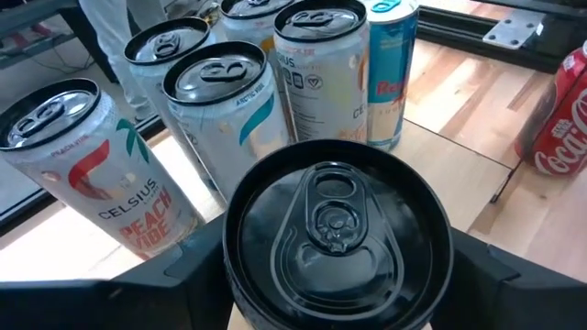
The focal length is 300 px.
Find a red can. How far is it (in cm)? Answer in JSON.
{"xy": [551, 140], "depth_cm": 27.4}
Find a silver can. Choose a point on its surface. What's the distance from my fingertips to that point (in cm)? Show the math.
Where the fingertips would meet: pixel (323, 219), depth ≈ 11.0 cm
Silver can: pixel (321, 37), depth ≈ 16.0 cm
Ahead = object depth - fingertip depth = 16.0 - 11.0 = 5.0 cm
Right of the fingertips ≈ 0.4 cm
Down from the fingertips ≈ -9.0 cm
Straight-line distance = sqrt(ahead^2 + right^2 + down^2) = sqrt(5.0^2 + 0.4^2 + (-9.0)^2) = 10.3 cm
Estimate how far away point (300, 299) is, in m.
0.07
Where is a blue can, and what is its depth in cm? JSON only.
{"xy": [392, 92], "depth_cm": 24.3}
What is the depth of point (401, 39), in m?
0.21
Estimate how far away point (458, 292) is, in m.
0.07
